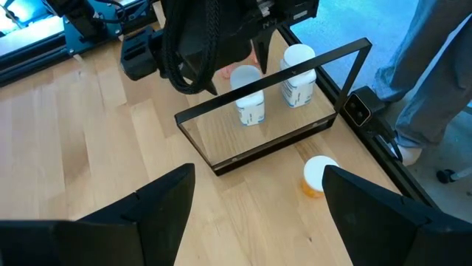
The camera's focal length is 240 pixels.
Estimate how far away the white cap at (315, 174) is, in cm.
31.3
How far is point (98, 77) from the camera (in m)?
0.508
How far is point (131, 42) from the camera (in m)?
0.225
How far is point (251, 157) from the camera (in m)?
0.377
